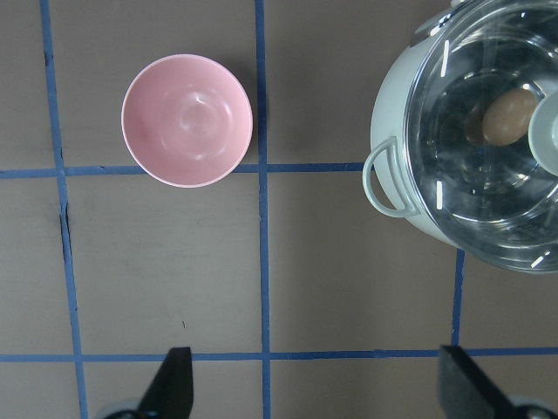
Would a ruler show the pink bowl as wider than 90 mm?
Answer: yes
The egg near (506, 118) and the pink bowl near (187, 113): distance? Use mm. A rough figure will do.
Answer: 336
Let me know the depth of the pot. Use mm. A rough figure will do.
Answer: 429
